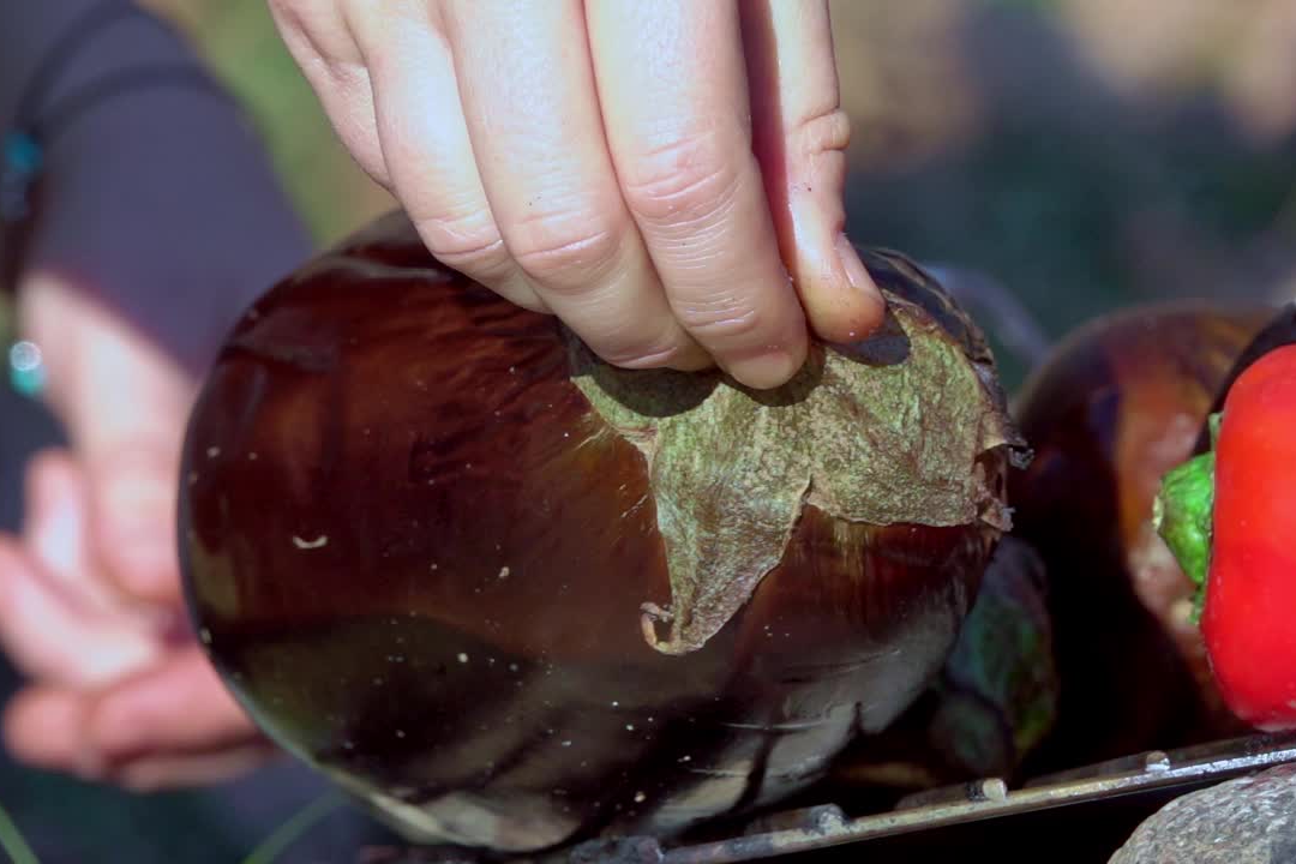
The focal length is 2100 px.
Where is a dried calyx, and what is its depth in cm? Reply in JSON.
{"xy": [809, 451], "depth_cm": 31.5}
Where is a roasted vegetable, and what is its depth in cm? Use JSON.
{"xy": [575, 550], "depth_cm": 31.8}
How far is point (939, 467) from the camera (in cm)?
32.1
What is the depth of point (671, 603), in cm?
31.6
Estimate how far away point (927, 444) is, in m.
0.320
